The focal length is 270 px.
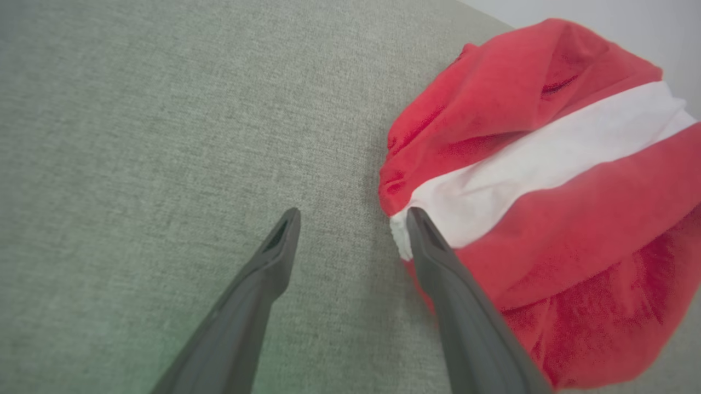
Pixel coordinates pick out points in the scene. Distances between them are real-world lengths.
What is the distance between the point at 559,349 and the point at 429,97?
128mm

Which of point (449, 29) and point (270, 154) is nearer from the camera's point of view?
point (270, 154)

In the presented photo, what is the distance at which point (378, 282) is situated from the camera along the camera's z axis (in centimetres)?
11.5

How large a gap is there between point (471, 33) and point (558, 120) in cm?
14.1

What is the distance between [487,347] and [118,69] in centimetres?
17.5

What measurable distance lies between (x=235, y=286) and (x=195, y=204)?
1.93 inches

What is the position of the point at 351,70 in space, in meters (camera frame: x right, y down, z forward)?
(0.000, -0.082, 0.157)

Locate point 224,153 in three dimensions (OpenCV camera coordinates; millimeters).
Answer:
(-55, -24, 114)

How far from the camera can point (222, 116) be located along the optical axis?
0.12 meters

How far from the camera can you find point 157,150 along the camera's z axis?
0.11 m

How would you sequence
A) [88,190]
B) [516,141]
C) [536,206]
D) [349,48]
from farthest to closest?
[349,48], [516,141], [536,206], [88,190]

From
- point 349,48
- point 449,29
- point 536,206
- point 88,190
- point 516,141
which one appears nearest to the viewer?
point 88,190

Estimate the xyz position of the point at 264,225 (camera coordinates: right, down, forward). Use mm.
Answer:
(-36, 7, 109)

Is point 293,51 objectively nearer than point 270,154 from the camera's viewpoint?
No

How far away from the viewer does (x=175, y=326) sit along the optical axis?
0.296ft

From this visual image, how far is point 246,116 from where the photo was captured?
0.406ft

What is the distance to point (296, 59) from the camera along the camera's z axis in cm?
14.7

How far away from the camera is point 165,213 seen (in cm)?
10.0

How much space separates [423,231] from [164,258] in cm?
9.4

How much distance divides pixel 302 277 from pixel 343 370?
0.128ft

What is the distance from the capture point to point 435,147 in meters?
0.13

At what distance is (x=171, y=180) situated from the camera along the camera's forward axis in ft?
0.34
